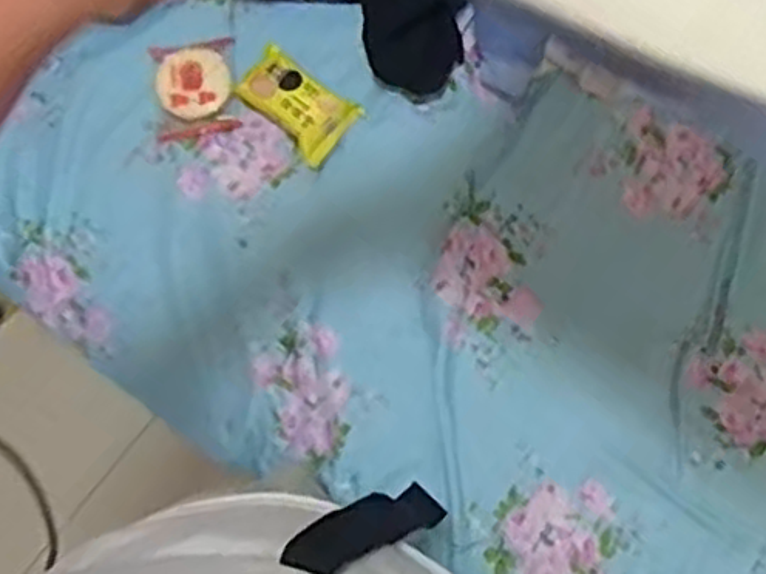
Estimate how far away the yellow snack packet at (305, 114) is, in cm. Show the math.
Edges: (248, 69), (339, 141)
Physical size ≈ 11.3 cm
Size in pixels = √((339 - 248)² + (141 - 69)²) = 116 px
Focal length ≈ 940 px
Depth = focal length × physical size / size in pixels = 940 × 11.3 / 116 = 91.6 cm
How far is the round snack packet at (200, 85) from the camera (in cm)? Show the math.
Edges: (181, 47), (192, 146)
Physical size ≈ 10.1 cm
Size in pixels = √((192 - 181)² + (146 - 47)²) = 100 px
Depth = focal length × physical size / size in pixels = 940 × 10.1 / 100 = 94.9 cm
